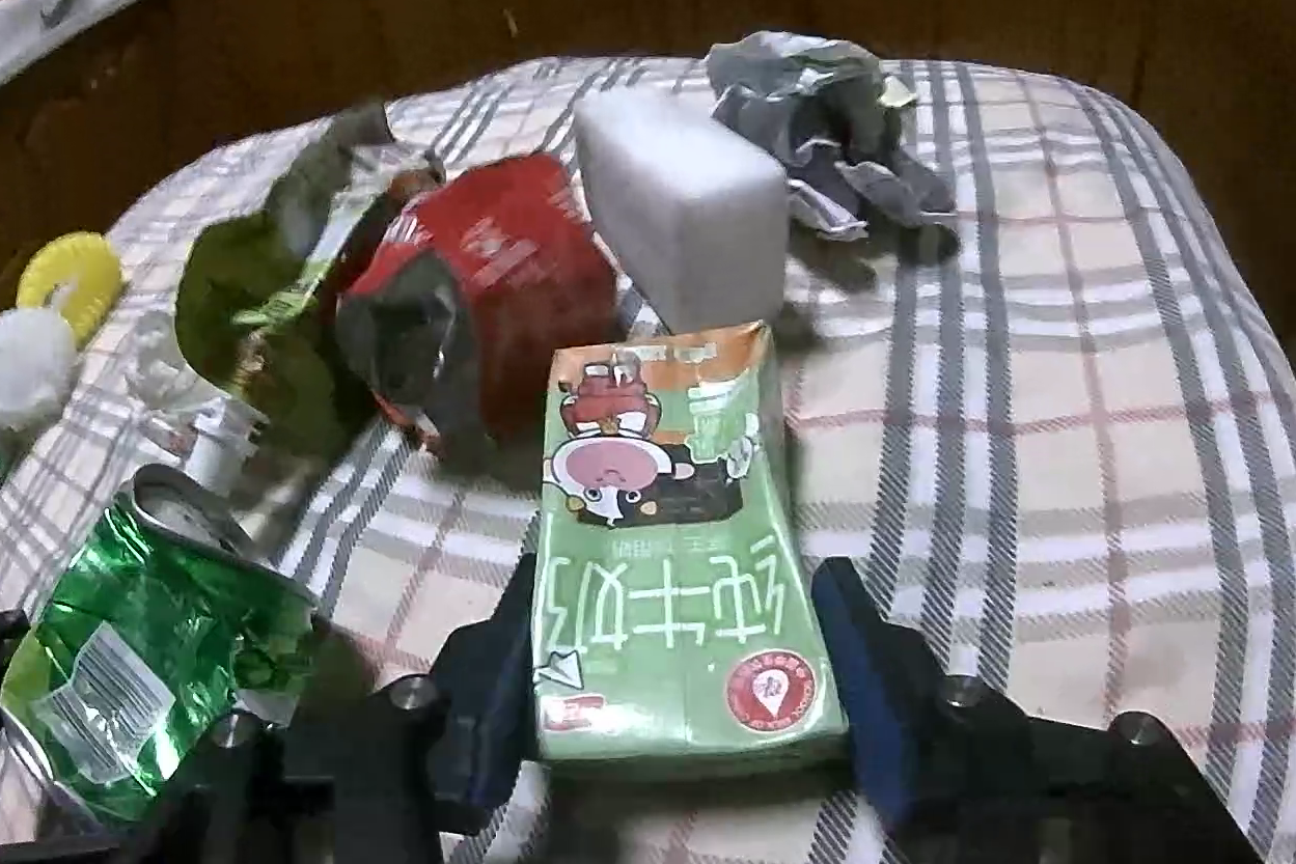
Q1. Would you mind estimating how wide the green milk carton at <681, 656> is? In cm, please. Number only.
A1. 4.1

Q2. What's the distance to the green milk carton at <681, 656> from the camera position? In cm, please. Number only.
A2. 9.0

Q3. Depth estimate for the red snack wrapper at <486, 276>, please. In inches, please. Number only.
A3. 4.9

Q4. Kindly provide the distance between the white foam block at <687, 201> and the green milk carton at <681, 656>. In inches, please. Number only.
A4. 3.5

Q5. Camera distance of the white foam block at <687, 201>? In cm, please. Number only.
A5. 13.0

